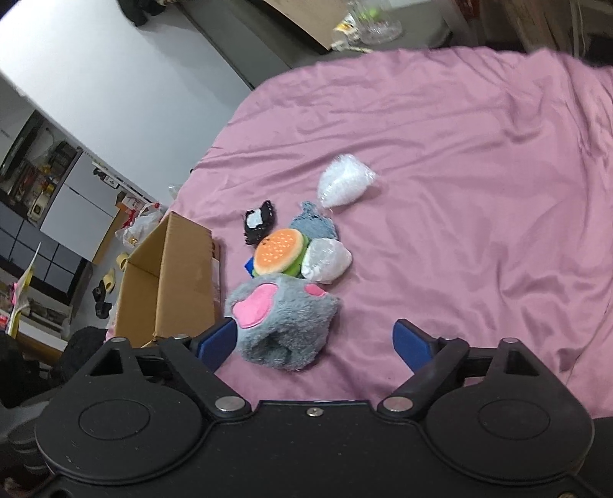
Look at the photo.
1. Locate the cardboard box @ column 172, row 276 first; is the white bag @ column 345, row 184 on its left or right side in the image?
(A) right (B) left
A
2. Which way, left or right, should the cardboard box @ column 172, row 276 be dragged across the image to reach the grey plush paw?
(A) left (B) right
B
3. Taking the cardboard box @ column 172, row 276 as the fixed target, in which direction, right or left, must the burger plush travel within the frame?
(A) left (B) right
A
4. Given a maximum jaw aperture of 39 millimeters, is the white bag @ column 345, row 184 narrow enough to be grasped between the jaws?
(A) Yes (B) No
B
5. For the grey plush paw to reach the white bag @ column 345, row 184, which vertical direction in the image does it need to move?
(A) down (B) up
B
